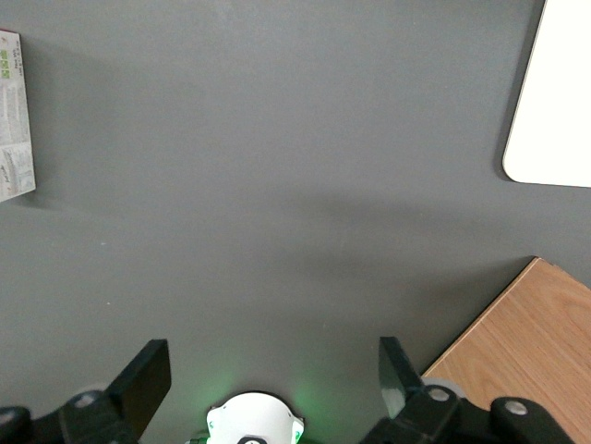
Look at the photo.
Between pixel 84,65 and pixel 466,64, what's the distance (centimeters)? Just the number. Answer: 51.5
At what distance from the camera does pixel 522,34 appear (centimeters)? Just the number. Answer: 46.3
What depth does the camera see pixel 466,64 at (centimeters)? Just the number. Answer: 47.6
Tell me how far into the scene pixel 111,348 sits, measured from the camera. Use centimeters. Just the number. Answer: 64.8
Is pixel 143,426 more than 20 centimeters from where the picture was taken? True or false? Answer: False
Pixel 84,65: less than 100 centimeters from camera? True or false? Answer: True
